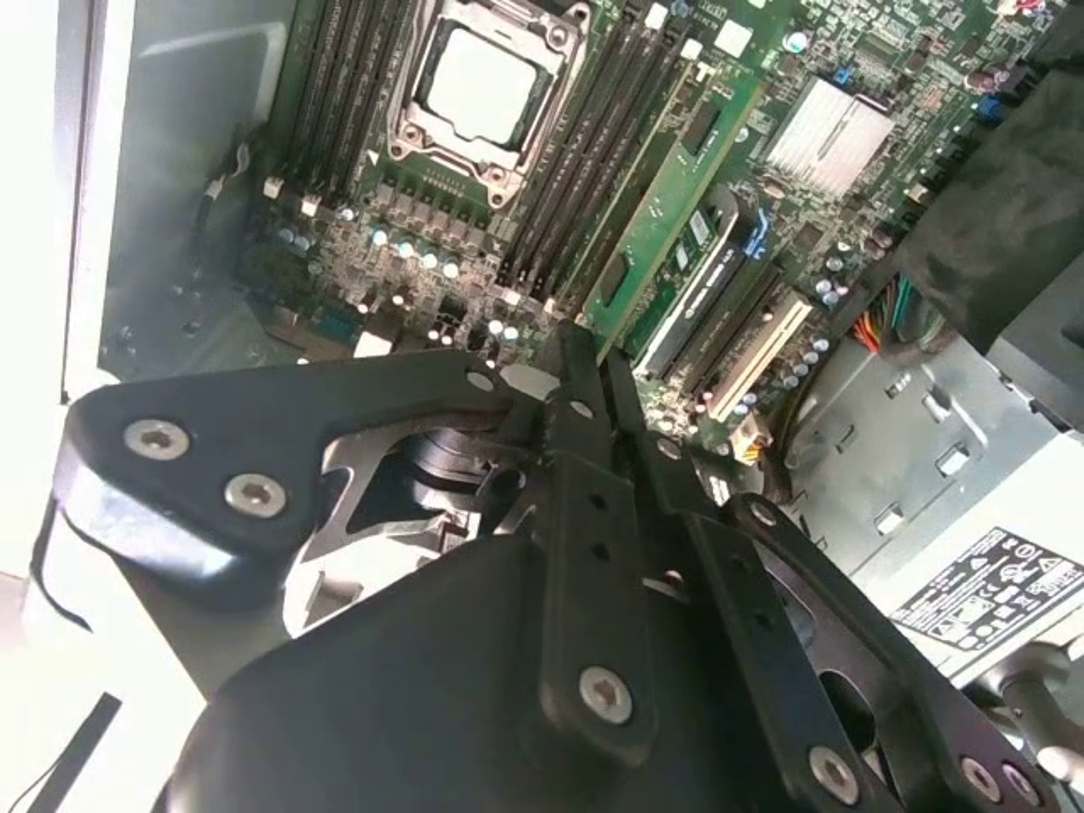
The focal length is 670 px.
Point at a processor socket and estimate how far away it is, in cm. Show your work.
Pixel: (483, 88)
Edge pixels: (405, 68), (560, 110)
Apparent size = sqrt((560 - 405)^2 + (110 - 68)^2) = 161 px
Actual size ≈ 7.6 cm
Distance = focal length * actual size / apparent size = 670 * 7.6 / 161 = 31.6 cm
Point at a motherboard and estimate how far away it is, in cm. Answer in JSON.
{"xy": [622, 151], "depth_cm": 33.0}
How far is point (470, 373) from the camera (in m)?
0.120
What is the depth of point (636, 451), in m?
0.133
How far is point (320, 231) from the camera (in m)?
0.366
